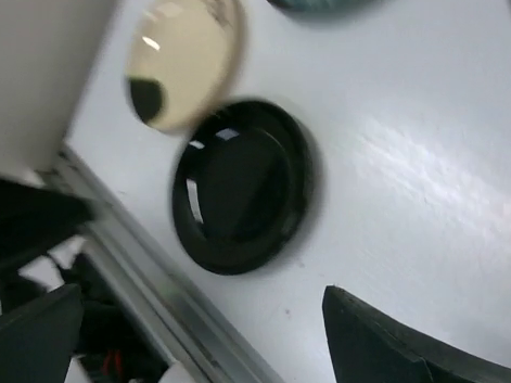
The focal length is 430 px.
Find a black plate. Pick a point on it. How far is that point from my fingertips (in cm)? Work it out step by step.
Where the fingertips would meet: at (200, 296), depth ≈ 14.9 cm
Black plate: at (240, 186), depth ≈ 36.9 cm
Ahead = object depth - fingertip depth = 36.9 - 14.9 = 22.0 cm
Right of the fingertips ≈ 2.6 cm
Down from the fingertips ≈ -6.7 cm
Total distance = √(ahead² + right² + down²) = √(22.0² + 2.6² + (-6.7)²) = 23.1 cm
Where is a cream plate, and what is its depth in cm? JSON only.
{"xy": [186, 55], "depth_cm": 43.6}
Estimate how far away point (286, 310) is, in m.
0.335
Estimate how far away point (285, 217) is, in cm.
33.1
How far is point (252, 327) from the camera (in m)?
0.357
